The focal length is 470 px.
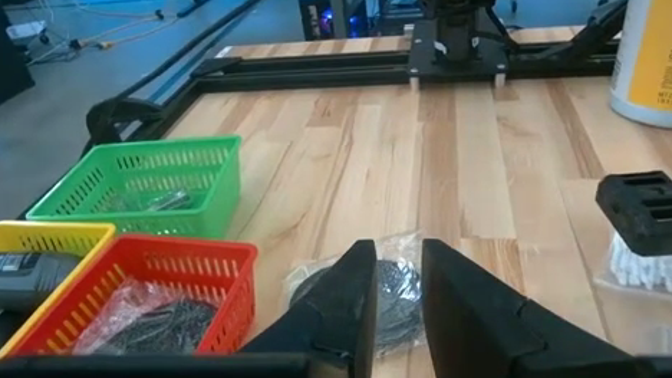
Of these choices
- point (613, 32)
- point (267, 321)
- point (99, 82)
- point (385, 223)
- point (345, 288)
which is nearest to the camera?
point (345, 288)

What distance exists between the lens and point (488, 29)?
59.5cm

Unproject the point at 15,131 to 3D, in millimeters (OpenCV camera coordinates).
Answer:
(-1935, -349, 2889)

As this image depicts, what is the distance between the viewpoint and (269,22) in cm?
371.0

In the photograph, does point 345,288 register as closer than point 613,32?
Yes

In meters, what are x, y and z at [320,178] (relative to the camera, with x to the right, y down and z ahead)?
(-0.014, -0.010, 0.467)

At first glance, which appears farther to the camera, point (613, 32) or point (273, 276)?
point (613, 32)

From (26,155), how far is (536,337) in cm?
306.1

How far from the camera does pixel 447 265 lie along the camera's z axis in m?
0.09

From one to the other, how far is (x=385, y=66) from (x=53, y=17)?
4.99 metres

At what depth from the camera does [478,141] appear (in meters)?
0.48

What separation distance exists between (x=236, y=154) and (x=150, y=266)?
13.2 centimetres

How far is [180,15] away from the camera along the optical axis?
4346 mm

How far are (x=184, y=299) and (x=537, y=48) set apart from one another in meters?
0.52

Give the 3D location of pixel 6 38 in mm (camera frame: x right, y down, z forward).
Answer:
(-2257, -1037, 3266)

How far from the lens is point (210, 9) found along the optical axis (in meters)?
4.35

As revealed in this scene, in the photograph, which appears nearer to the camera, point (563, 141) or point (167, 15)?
point (563, 141)

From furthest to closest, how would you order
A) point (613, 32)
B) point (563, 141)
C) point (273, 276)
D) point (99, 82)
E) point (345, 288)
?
1. point (99, 82)
2. point (613, 32)
3. point (563, 141)
4. point (273, 276)
5. point (345, 288)

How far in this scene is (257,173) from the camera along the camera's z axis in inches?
19.37

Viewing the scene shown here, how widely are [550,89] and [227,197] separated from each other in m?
0.40

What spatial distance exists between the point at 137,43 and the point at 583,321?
4282 millimetres

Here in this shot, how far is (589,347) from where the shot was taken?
0.194 ft

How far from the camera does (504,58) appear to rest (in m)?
0.57
